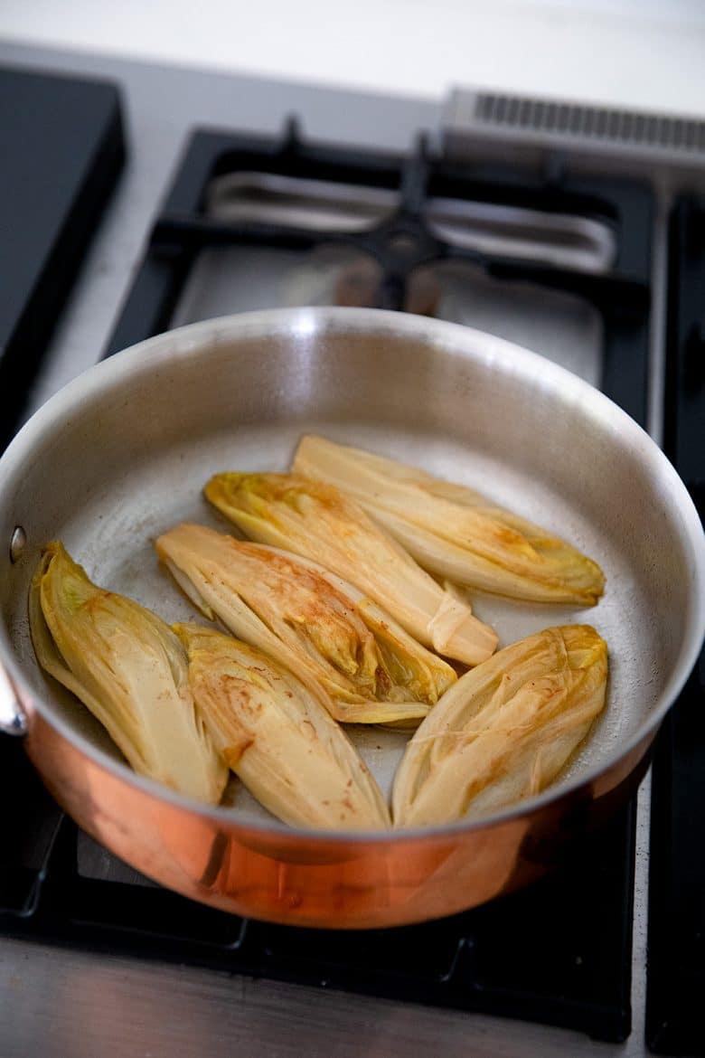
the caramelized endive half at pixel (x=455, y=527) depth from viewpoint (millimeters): 715
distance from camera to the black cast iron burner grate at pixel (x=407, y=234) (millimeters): 815
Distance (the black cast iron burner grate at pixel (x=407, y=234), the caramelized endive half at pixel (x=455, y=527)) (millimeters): 168
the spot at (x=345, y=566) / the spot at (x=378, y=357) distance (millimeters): 95
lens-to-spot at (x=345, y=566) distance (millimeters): 709
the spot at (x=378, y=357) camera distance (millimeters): 747
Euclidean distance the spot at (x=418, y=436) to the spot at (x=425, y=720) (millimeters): 161
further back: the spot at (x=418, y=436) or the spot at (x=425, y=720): spot at (x=418, y=436)
